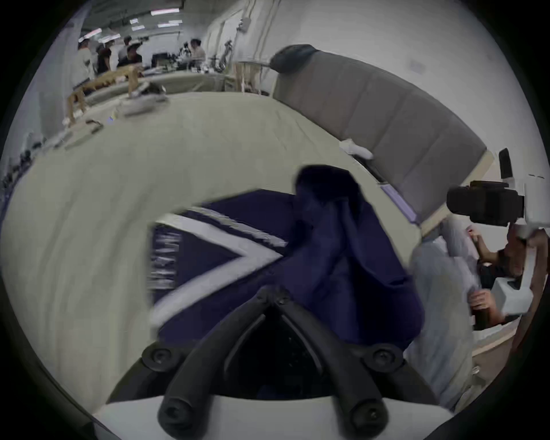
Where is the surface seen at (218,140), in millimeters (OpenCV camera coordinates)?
(-136, -195, 352)

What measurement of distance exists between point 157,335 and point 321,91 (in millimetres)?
931

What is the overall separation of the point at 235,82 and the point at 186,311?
8.531 ft

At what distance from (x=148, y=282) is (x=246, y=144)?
0.353 metres

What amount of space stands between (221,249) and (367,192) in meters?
0.399

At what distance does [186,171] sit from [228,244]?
17.6 cm

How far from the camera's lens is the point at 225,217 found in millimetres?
221

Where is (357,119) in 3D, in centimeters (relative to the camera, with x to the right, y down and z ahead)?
(32.8, -39.9, 51.0)

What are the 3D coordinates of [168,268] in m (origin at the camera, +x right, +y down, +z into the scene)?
(-0.124, 0.056, 0.159)

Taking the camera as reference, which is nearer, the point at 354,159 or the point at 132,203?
the point at 132,203

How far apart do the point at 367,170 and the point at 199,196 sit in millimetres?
528

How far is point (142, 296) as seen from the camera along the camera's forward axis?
13.1 cm

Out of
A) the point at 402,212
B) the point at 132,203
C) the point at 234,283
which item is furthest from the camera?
the point at 402,212

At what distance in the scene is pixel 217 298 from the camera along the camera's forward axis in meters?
0.145

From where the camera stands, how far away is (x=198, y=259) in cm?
17.2

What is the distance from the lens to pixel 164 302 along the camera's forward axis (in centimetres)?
13.0

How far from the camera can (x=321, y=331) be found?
63 mm

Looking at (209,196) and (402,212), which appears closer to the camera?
(209,196)

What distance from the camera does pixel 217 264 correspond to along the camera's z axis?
0.559 ft

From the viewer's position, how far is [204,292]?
146mm

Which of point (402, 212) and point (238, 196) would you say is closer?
point (238, 196)

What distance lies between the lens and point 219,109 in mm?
501

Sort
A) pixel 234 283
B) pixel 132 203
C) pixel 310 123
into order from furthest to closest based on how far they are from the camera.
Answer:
pixel 310 123 → pixel 132 203 → pixel 234 283
